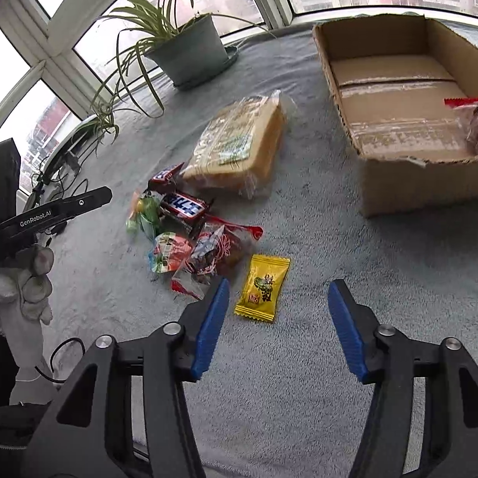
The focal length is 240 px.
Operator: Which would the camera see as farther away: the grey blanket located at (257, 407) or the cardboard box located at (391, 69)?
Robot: The cardboard box is further away.
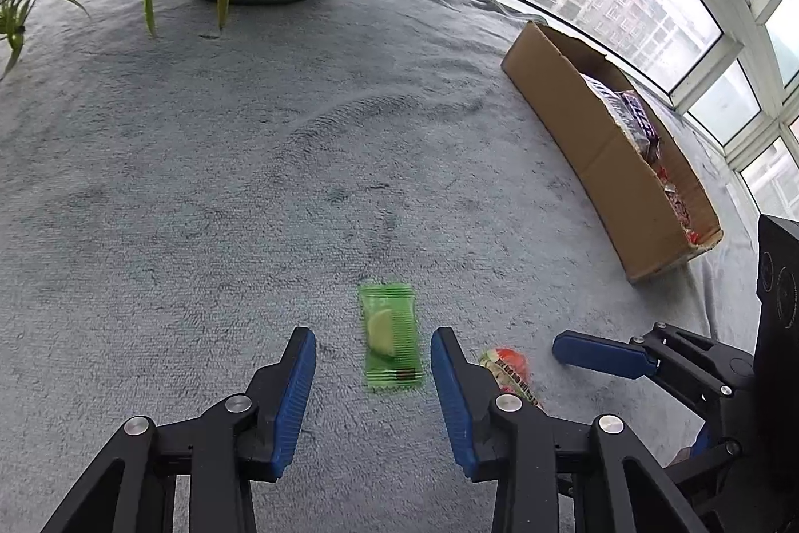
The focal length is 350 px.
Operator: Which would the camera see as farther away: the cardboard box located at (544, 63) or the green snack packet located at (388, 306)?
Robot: The cardboard box is further away.
